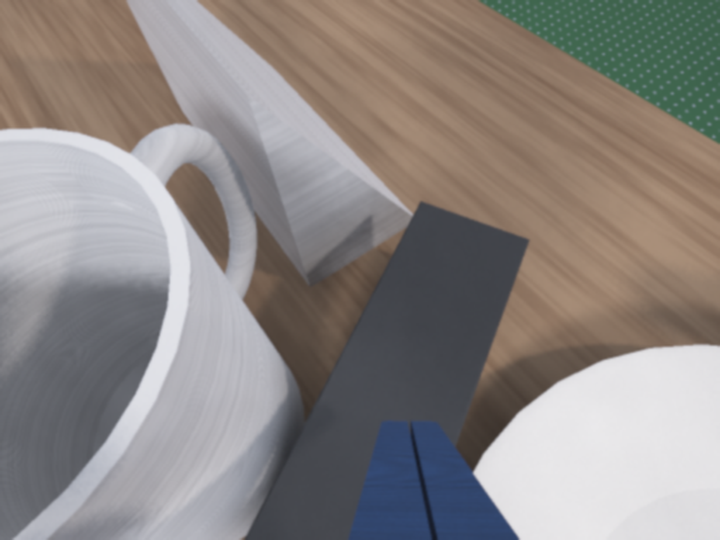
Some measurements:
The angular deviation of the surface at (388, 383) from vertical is 90 degrees.
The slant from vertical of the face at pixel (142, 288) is 0 degrees.
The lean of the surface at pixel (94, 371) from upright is 0 degrees.
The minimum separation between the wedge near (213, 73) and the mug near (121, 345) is 0.2in.
